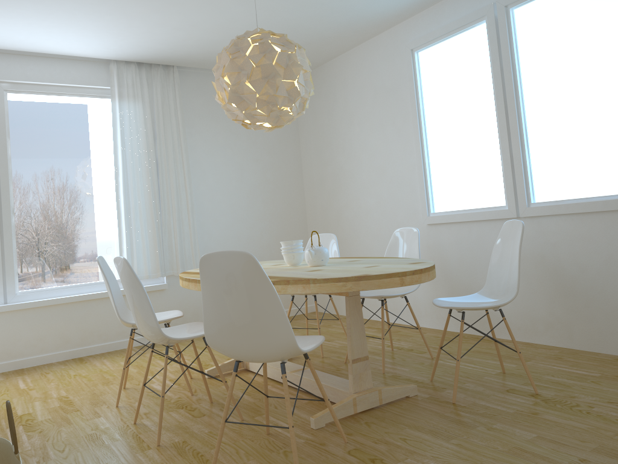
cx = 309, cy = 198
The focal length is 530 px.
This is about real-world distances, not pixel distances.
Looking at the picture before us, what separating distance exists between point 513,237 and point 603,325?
1.00m

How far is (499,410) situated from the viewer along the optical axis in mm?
2578

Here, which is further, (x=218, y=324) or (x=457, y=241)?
(x=457, y=241)

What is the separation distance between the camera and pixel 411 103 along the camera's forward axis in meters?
4.64

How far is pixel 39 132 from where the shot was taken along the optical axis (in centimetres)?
482

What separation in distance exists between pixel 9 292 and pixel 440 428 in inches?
149

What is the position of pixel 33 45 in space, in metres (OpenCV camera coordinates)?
(-2.34, -1.29, 4.53)

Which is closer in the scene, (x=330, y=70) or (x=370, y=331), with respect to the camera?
(x=370, y=331)

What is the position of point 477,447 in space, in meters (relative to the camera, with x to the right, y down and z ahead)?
(0.69, 1.02, 2.19)

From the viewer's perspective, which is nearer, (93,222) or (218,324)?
(218,324)

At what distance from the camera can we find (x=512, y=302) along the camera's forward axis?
3.93 metres

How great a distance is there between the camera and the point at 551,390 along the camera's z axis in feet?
9.16

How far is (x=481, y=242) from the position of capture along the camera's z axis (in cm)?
414

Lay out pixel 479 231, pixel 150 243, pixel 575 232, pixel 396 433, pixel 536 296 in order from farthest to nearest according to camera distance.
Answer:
pixel 150 243 > pixel 479 231 > pixel 536 296 > pixel 575 232 > pixel 396 433

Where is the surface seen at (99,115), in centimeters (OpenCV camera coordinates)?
(-200, -79, 512)

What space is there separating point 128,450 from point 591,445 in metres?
2.01

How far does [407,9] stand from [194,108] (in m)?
2.38

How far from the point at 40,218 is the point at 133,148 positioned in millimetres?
1027

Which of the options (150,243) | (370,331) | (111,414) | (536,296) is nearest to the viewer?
(111,414)

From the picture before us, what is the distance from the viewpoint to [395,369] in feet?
11.3

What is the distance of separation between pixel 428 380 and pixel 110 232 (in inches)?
130

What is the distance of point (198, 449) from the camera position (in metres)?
2.43

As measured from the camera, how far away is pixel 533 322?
379cm
